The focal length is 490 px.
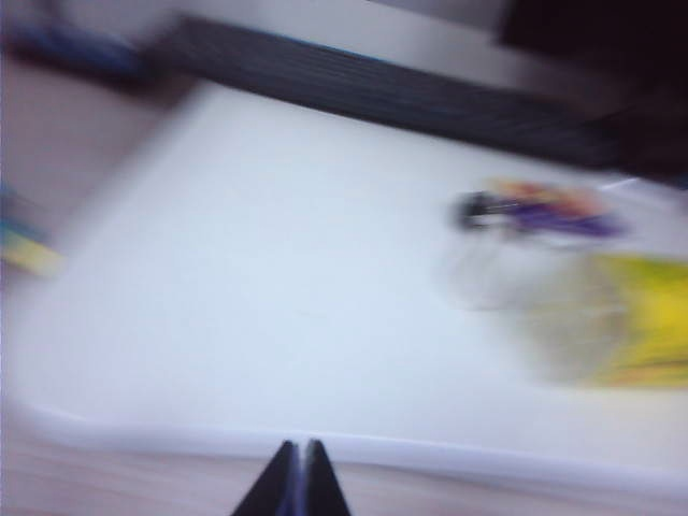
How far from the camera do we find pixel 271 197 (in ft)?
1.000

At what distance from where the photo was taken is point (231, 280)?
23.9 cm

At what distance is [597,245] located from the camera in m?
0.367

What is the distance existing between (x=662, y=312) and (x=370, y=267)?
0.462ft

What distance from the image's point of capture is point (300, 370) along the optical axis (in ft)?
0.680

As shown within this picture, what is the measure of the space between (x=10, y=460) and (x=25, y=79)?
1.307ft

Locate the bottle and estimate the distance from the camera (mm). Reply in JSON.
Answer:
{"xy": [602, 324], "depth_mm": 220}

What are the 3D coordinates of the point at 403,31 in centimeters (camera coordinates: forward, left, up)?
(52.9, -5.4, 24.6)

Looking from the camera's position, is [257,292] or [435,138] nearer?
[257,292]

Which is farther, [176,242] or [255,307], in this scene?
[176,242]

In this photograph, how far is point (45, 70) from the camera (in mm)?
482

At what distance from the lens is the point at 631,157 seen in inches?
19.00

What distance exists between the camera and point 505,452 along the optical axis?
0.206 metres

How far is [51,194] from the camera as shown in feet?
1.101

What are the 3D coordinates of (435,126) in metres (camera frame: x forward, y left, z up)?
(0.441, -0.075, 0.120)

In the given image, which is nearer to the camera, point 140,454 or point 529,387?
point 140,454

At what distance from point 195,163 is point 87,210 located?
0.086 metres

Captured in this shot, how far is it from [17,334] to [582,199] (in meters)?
0.408
